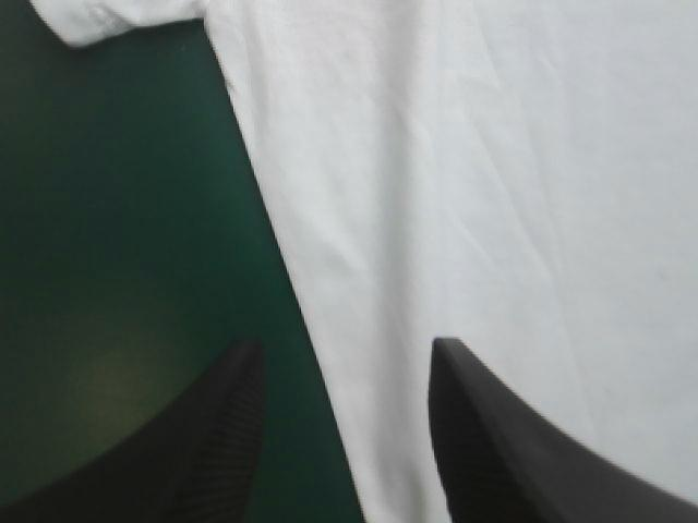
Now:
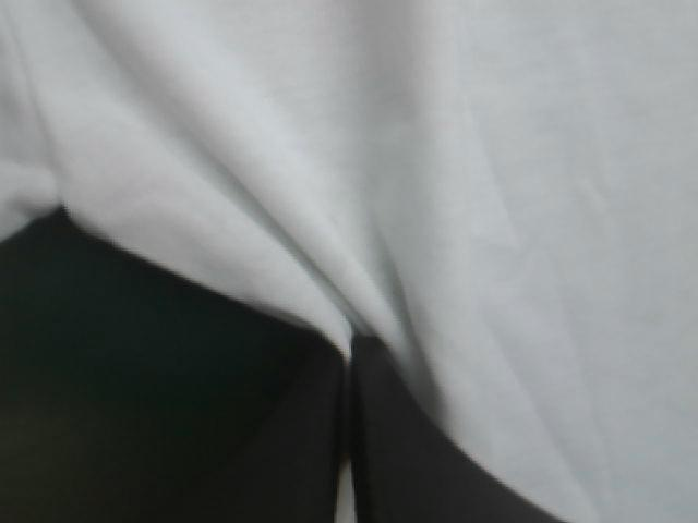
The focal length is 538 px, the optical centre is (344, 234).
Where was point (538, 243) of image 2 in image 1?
[520, 81]
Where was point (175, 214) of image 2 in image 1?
[327, 33]
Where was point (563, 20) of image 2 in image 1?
out of view
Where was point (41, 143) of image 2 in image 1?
out of view
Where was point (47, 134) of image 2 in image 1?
out of view
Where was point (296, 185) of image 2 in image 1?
[385, 26]
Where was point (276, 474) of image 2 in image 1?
on the gripper
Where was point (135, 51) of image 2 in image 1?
out of view
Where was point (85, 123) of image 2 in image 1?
out of view
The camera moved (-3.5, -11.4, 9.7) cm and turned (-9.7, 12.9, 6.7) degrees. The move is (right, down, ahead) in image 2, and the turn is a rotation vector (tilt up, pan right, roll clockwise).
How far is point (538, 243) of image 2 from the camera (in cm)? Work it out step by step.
In image 1: (520, 81)
Lens distortion: small
With the camera's turn undone = (520, 81) rotated by (9.7, -12.9, -6.7) degrees = (376, -28)
Disparity in y = -28 - 243 = -271 px
Pixels from centre = -28 - 234 = -262 px
Depth = (focal length * move down - pixels from centre * move ahead) / disparity = (538 * (-11.4) - (-262) * 9.7) / (-271) = (-6133.2 - (-2541.4)) / (-271) = -3591.8 / (-271) = 13.3 cm
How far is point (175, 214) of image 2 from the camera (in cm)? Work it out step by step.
In image 1: (327, 33)
Lens distortion: small
With the camera's turn undone = (327, 33) rotated by (9.7, -12.9, -6.7) degrees = (163, -79)
Disparity in y = -79 - 214 = -293 px
Pixels from centre = -79 - 234 = -313 px
Depth = (focal length * move down - pixels from centre * move ahead) / disparity = (538 * (-11.4) - (-313) * 9.7) / (-293) = (-6133.2 - (-3036.1)) / (-293) = -3097.1 / (-293) = 10.6 cm
